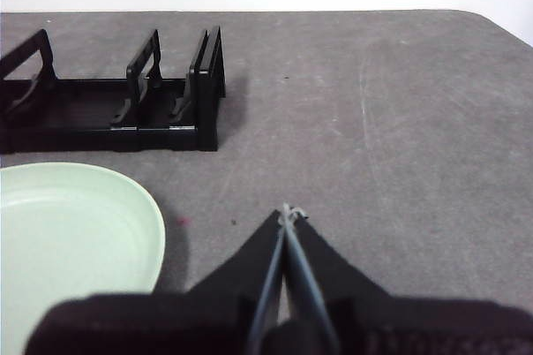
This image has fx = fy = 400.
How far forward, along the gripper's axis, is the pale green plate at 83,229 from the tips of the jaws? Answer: In the gripper's forward direction, the gap from the tips to the pale green plate at 83,229 measures 13.4 cm.
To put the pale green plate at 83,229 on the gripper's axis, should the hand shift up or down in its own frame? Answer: In gripper coordinates, the vertical direction toward the pale green plate at 83,229 is down.
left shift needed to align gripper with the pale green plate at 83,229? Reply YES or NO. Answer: YES
